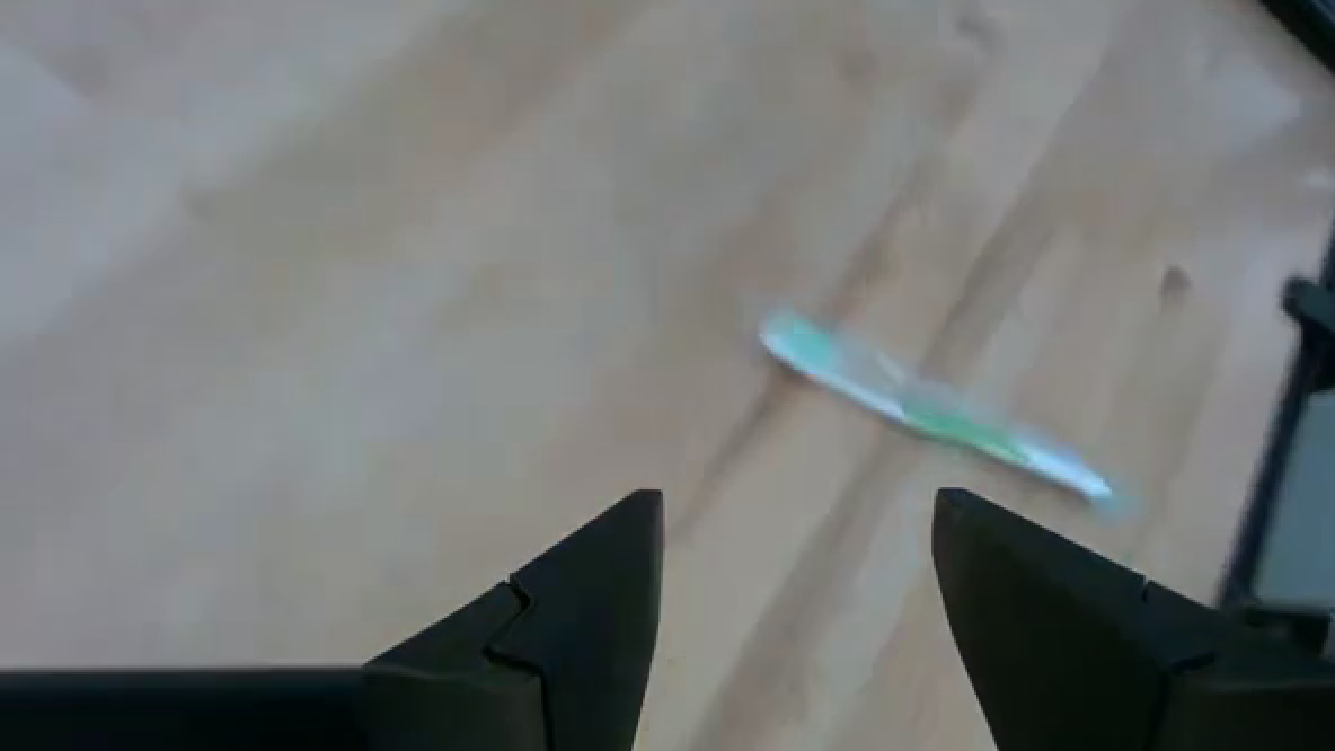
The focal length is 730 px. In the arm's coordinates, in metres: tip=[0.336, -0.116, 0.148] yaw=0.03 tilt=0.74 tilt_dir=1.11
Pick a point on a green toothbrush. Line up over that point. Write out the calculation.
Green toothbrush: at (934, 413)
Going straight down, the gripper lands at: (583, 563)
Offset right in the picture ≈ 0.142 m
Offset up in the picture ≈ 0.063 m
Picture right, in the arm's axes = (cos(yaw), sin(yaw)) = (cos(0.03), sin(0.03)) = (1.000, 0.030)
Picture up, in the arm's axes = (-sin(yaw), cos(yaw)) = (-0.030, 1.000)
Move = offset right × picture right + offset up × picture up = 0.142 × (1.000, 0.030) + 0.063 × (-0.030, 1.000) = (0.140, 0.067) m
Goal = tip + move = (0.336, -0.116) + (0.140, 0.067) = (0.476, -0.049) m
Distance to move = √(0.140² + 0.067²) = 0.155 m
Lined up before the move (within 0.02 m)? 0.155 ≥ 0.02, so no
